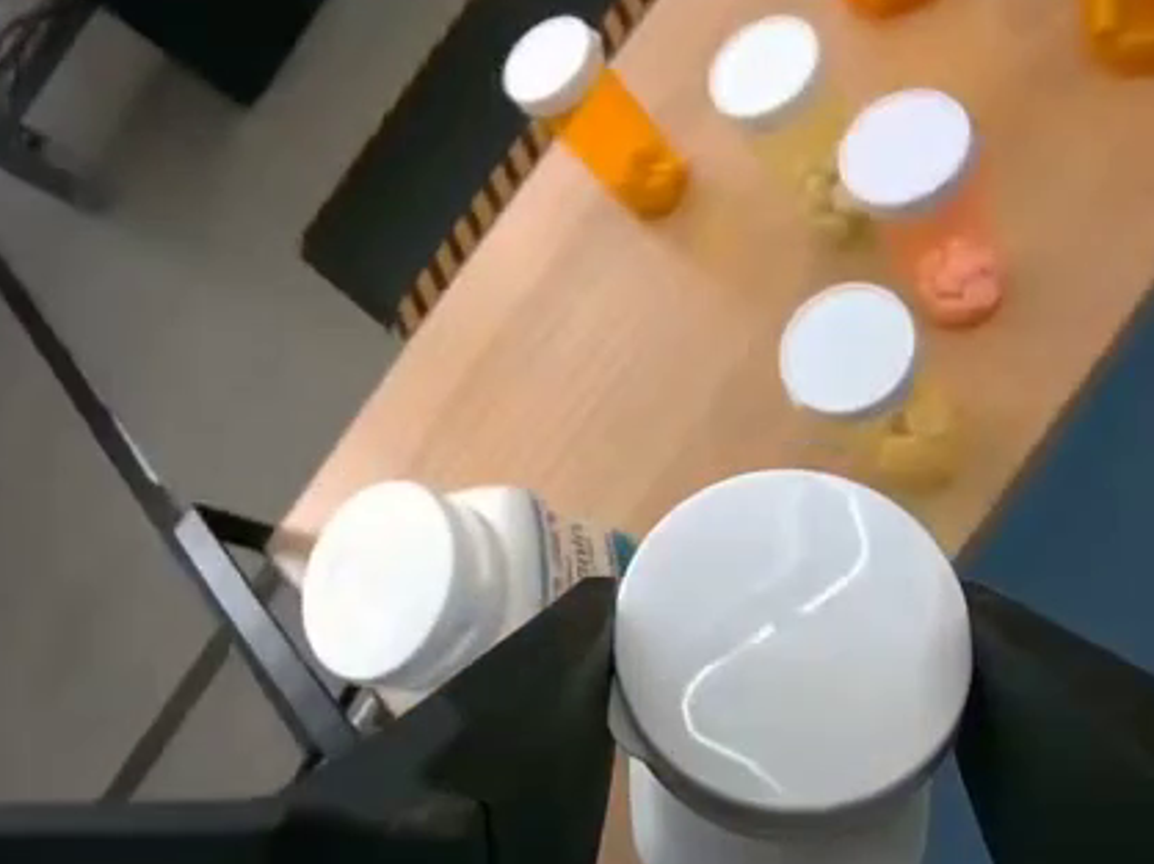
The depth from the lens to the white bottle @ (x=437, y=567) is 14.7 cm.
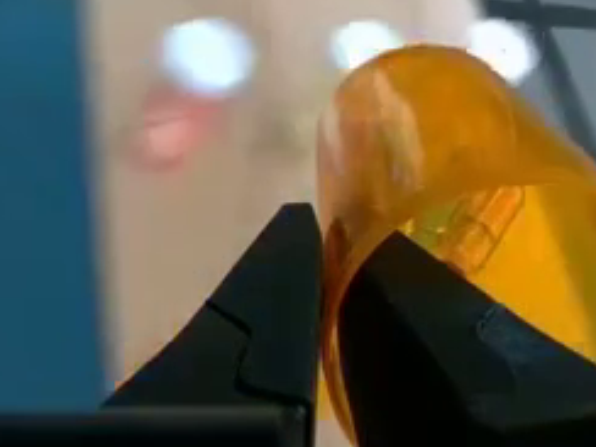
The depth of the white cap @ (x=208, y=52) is 25.0 cm.
